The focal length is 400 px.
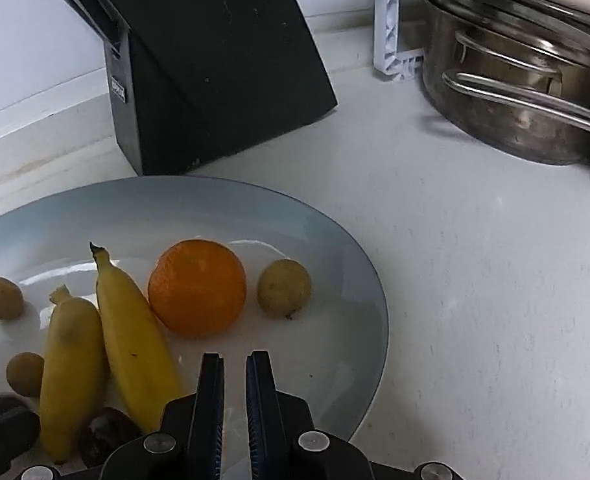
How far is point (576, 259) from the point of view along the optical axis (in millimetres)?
222

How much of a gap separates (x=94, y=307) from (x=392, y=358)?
15.7cm

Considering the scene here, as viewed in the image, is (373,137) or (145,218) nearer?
(145,218)

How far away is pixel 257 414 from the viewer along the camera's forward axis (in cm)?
8.8

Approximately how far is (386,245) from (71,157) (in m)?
0.275

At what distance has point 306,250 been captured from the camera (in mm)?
210

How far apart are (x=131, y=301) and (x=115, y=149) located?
19.8 centimetres

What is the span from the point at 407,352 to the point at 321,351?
0.044 metres

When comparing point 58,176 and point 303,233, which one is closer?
point 303,233

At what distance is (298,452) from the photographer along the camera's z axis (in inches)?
2.87

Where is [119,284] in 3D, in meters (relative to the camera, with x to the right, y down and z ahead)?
(-0.082, 0.021, 0.175)

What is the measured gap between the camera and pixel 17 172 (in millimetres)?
300

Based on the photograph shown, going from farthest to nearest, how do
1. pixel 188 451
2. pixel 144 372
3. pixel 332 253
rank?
pixel 332 253
pixel 144 372
pixel 188 451

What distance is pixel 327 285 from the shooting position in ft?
0.646

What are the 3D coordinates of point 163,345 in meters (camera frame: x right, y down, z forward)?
(-0.056, 0.045, 0.161)

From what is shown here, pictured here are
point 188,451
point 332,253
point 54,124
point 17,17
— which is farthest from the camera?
point 54,124

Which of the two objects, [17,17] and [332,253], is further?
[17,17]

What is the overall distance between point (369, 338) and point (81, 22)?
32.0cm

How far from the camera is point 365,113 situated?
340 millimetres

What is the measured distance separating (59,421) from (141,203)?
0.144m

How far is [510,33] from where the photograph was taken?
0.790 ft

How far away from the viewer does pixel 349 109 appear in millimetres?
345

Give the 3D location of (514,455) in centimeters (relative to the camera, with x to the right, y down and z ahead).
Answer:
(10.6, 9.5, 14.5)
